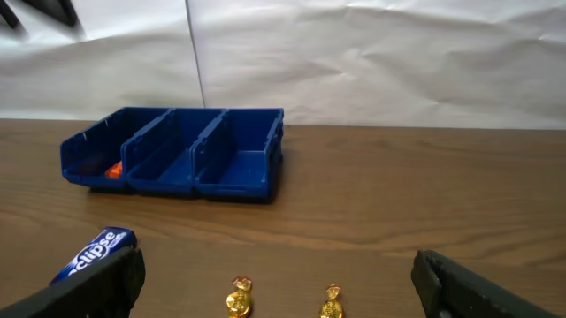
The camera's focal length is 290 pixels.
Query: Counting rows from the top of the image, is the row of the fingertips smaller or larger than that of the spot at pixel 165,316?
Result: Smaller
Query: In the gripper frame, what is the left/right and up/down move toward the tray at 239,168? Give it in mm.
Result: 75 to the left, 158 down
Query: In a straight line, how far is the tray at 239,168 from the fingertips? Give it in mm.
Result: 377
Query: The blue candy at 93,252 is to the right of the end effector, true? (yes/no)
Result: No
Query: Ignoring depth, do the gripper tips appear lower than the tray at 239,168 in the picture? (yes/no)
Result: Yes
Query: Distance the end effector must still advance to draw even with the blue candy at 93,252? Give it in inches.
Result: 5.5
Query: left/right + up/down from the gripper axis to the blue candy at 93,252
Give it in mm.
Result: 198 to the left, 150 down
